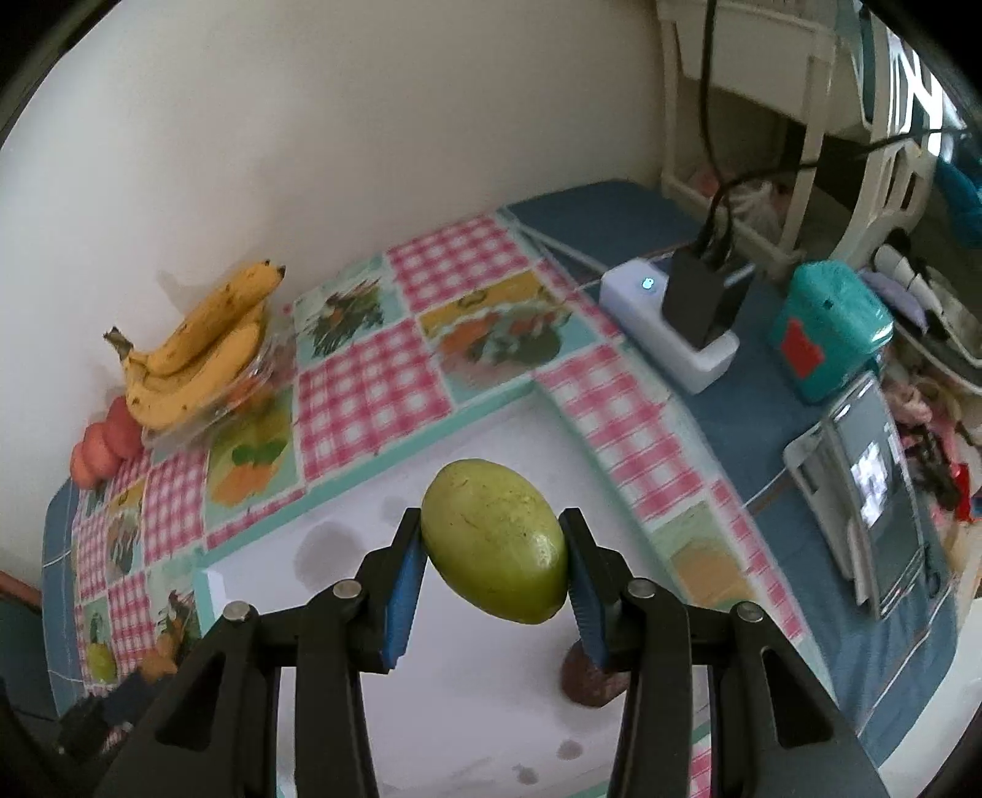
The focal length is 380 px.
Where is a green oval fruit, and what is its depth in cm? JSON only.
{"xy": [492, 536], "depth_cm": 8.9}
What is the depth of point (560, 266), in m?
0.31
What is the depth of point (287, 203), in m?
0.29
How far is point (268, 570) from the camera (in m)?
0.21
